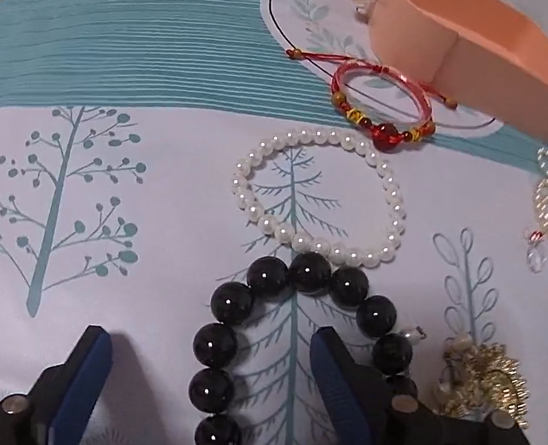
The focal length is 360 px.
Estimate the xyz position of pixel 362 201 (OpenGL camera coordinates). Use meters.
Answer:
(0.040, 0.009, -0.159)

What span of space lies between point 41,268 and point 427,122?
0.196m

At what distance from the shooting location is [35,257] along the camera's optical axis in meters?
0.123

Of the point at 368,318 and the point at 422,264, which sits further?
the point at 422,264

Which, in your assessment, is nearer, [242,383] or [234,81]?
[242,383]

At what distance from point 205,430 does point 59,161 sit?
5.10 inches

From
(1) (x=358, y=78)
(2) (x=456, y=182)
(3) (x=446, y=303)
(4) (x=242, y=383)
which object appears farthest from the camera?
(1) (x=358, y=78)

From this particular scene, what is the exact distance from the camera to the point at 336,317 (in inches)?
5.27

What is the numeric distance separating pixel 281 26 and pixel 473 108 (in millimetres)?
138

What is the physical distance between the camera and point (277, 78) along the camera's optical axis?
0.187 meters

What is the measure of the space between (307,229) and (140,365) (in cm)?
8.3

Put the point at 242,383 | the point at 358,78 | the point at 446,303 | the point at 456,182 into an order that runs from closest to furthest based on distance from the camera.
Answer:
the point at 242,383
the point at 446,303
the point at 456,182
the point at 358,78

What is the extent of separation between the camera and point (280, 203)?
15.2cm

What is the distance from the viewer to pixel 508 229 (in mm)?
170

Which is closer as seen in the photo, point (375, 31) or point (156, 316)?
point (156, 316)

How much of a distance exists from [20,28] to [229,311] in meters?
0.249

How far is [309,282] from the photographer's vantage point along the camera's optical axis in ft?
0.424

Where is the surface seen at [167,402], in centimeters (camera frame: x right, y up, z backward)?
(-3.5, -6.2, -11.0)

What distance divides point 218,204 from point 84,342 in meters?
0.076

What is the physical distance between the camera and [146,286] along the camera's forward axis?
0.415ft

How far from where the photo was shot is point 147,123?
161mm

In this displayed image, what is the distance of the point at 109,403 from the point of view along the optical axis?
10.5 cm

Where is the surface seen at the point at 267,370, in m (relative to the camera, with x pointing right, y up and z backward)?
(-0.001, -0.052, -0.121)
